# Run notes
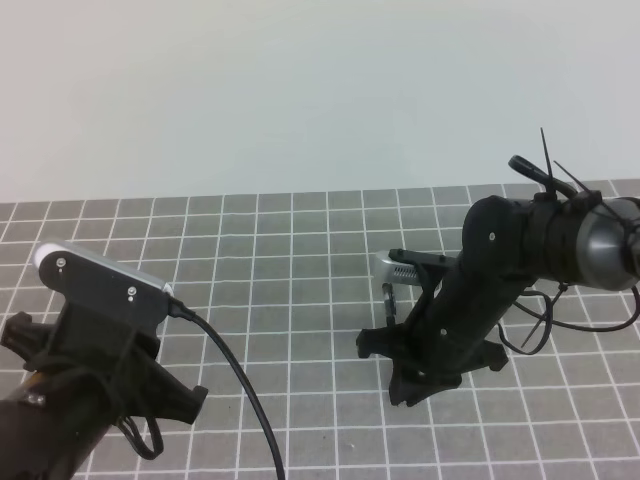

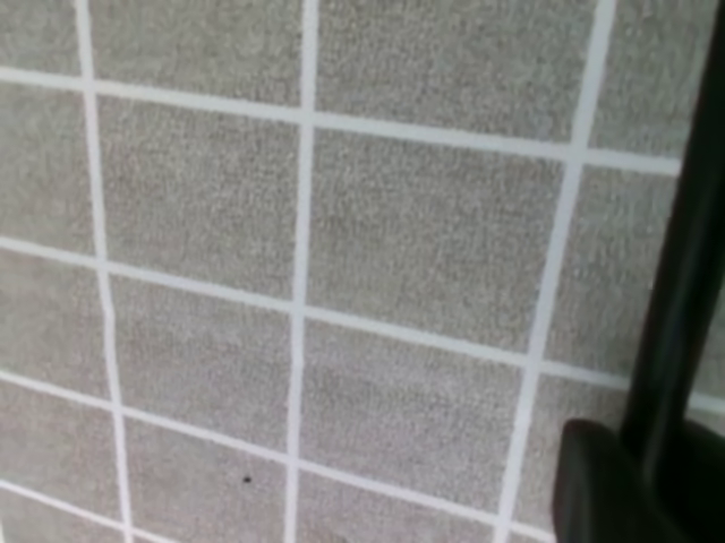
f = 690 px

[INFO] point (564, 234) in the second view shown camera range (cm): 11
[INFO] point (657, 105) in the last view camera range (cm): 10
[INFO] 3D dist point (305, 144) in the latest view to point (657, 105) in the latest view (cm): 5
